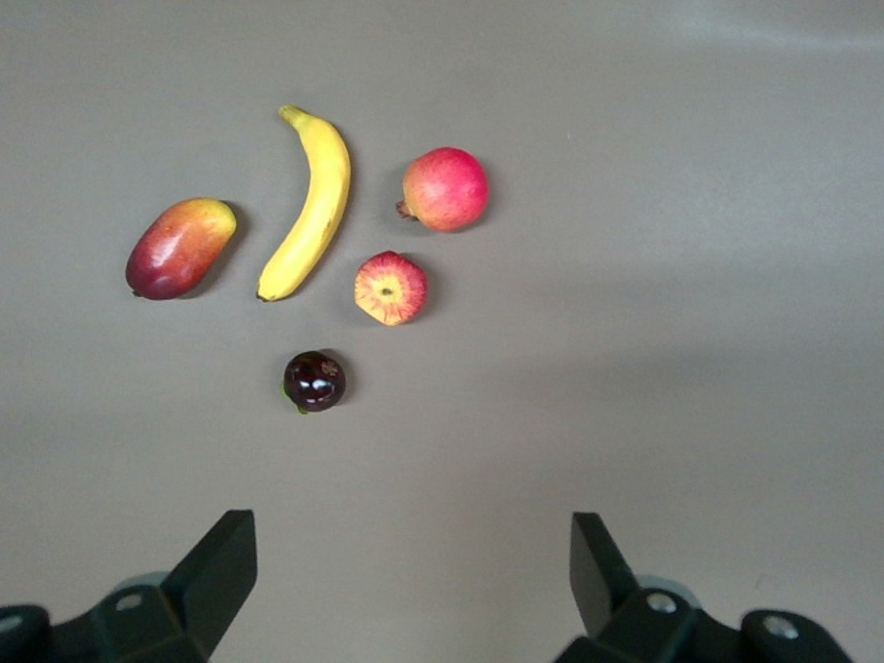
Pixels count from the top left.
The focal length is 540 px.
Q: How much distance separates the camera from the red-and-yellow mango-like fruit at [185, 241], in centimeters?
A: approx. 49.9 centimeters
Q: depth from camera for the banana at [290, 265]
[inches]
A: approx. 20.2 inches
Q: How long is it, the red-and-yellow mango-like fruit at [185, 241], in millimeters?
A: approx. 117 millimeters
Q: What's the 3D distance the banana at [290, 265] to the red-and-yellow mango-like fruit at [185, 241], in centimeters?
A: approx. 9.9 centimeters
